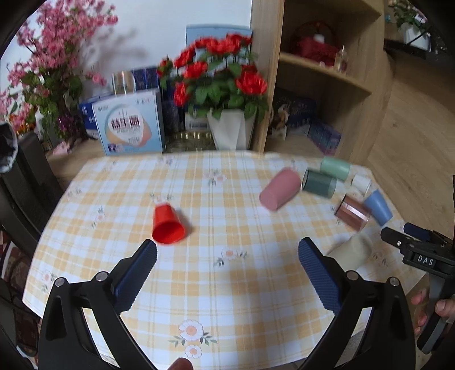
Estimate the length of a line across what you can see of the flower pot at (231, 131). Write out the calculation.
Real size ≈ 13.8 cm
Edges: (210, 129), (252, 129)
Apparent size = 252 − 210 = 42 px
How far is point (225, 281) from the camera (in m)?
0.283
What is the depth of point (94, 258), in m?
0.275
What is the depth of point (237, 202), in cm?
43.3
